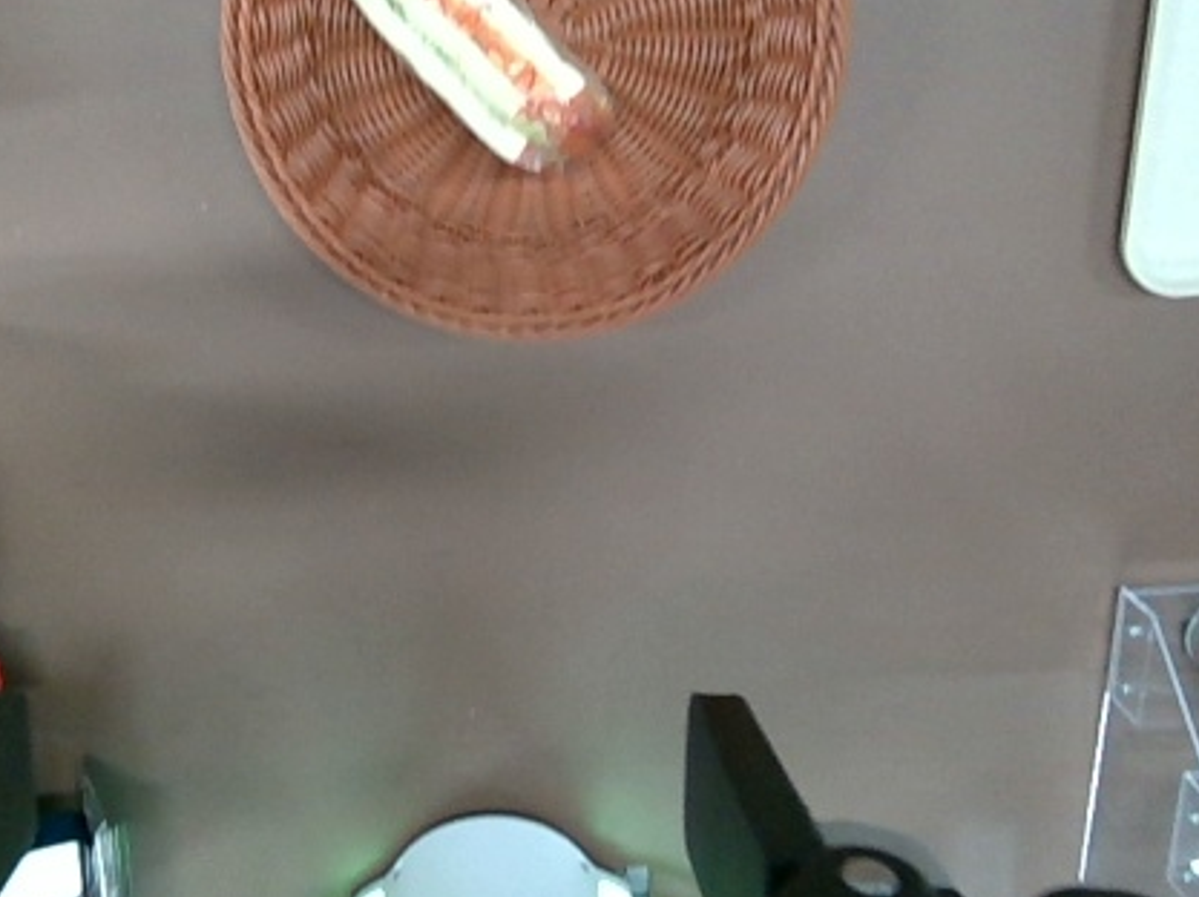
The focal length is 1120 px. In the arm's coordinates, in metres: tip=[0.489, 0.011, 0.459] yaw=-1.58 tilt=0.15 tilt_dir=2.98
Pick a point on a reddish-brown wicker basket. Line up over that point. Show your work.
Reddish-brown wicker basket: at (389, 225)
Where the gripper would land: (440, 195)
Offset right in the picture ≈ -0.026 m
Offset up in the picture ≈ -0.013 m
Picture right, in the arm's axes = (cos(yaw), sin(yaw)) = (cos(-1.58), sin(-1.58)) = (-0.009, -1.000)
Picture up, in the arm's axes = (-sin(yaw), cos(yaw)) = (1.000, -0.009)
Move = offset right × picture right + offset up × picture up = -0.026 × (-0.009, -1.000) + (-0.013) × (1.000, -0.009) = (-0.013, 0.026) m
Goal = tip + move = (0.489, 0.011) + (-0.013, 0.026) = (0.476, 0.037) m
Length of the move = √((-0.013)² + 0.026²) = 0.029 m
Already lined up (within 0.02 m)? 0.029 ≥ 0.02, so no
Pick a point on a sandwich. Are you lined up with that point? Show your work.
Sandwich: at (472, 38)
Where the gripper would land: (440, 195)
Offset right in the picture ≈ 0.017 m
Offset up in the picture ≈ 0.083 m
Picture right, in the arm's axes = (cos(yaw), sin(yaw)) = (cos(-1.58), sin(-1.58)) = (-0.009, -1.000)
Picture up, in the arm's axes = (-sin(yaw), cos(yaw)) = (1.000, -0.009)
Move = offset right × picture right + offset up × picture up = 0.017 × (-0.009, -1.000) + 0.083 × (1.000, -0.009) = (0.083, -0.018) m
Goal = tip + move = (0.489, 0.011) + (0.083, -0.018) = (0.572, -0.007) m
Length of the move = √(0.083² + (-0.018)²) = 0.085 m
Lined up (within 0.02 m)? 0.085 ≥ 0.02, so no
